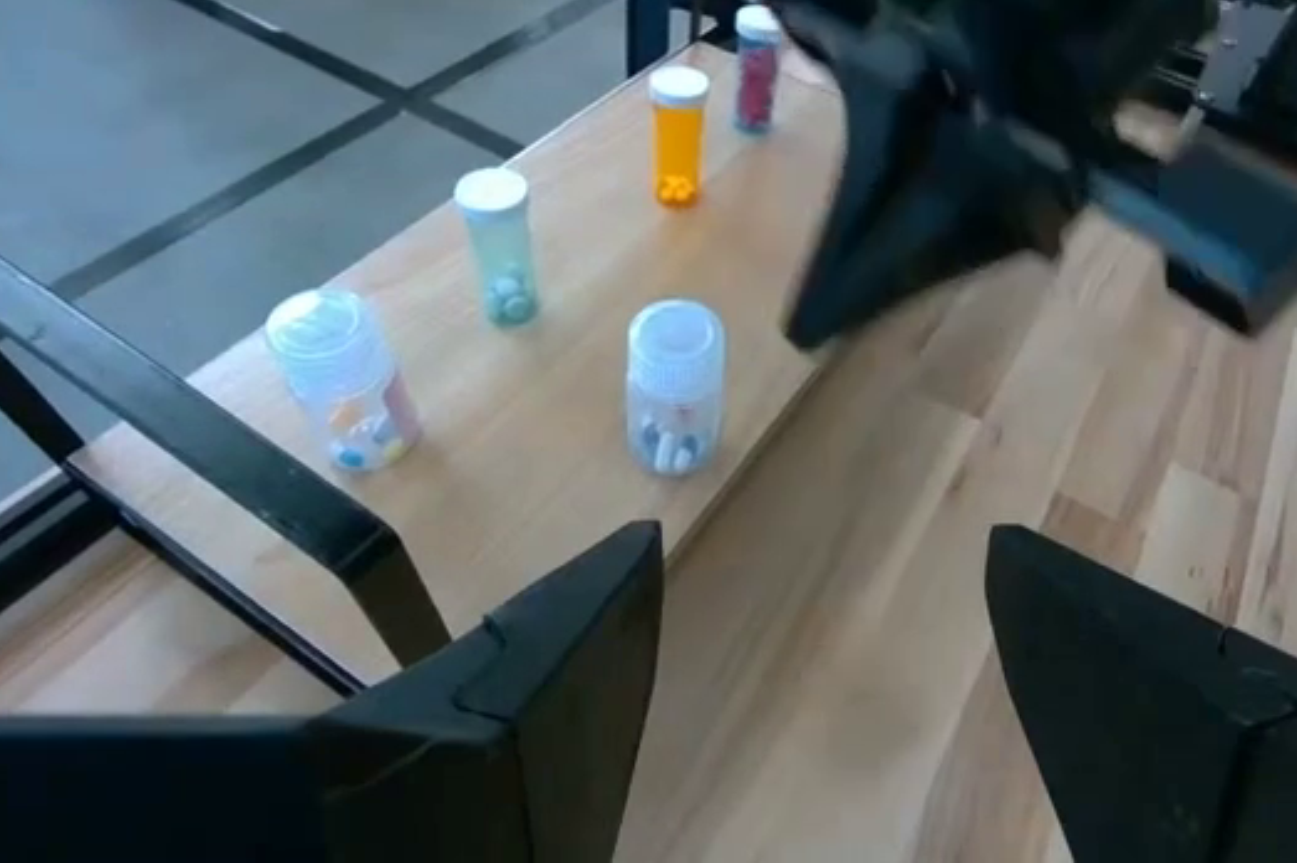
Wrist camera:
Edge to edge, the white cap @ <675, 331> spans 2.9 centimetres.
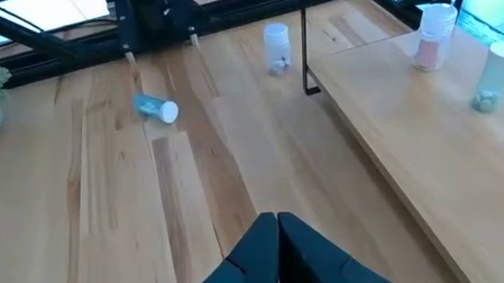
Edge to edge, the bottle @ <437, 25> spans 3.1 centimetres.
